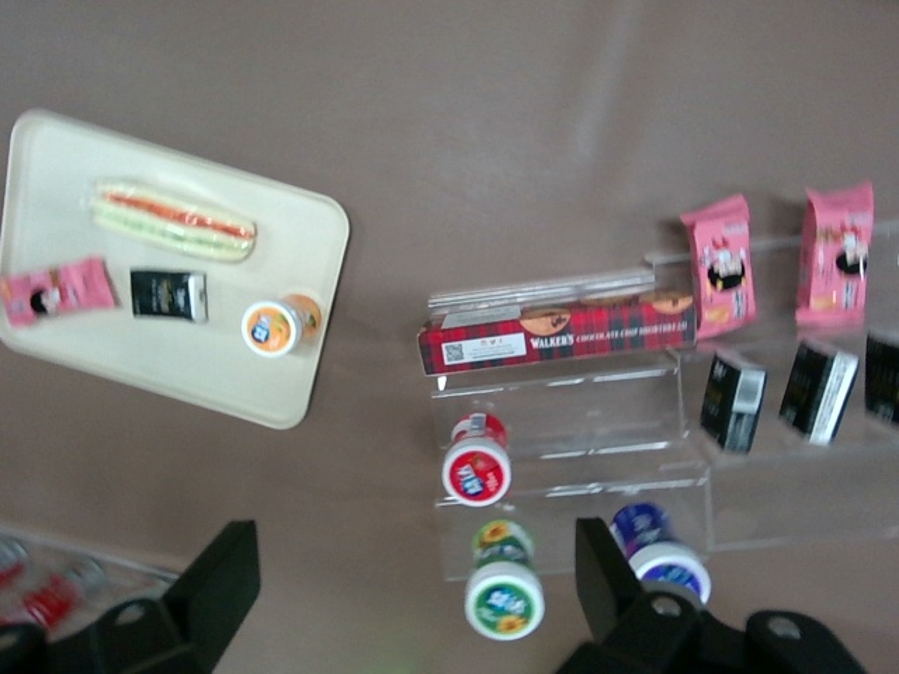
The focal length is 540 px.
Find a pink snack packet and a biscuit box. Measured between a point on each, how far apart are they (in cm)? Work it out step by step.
Pink snack packet: at (719, 228), depth ≈ 48.5 cm
Biscuit box: at (497, 336), depth ≈ 47.2 cm
Gap in the image plane ≈ 22.4 cm
Depth gap = 48.5 - 47.2 = 1.3 cm
Distance = √(gap in the image plane² + depth gap²) = √(22.4² + 1.3²) = 22.4 cm
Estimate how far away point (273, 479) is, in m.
0.640
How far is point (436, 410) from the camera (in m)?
0.607
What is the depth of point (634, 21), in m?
0.521
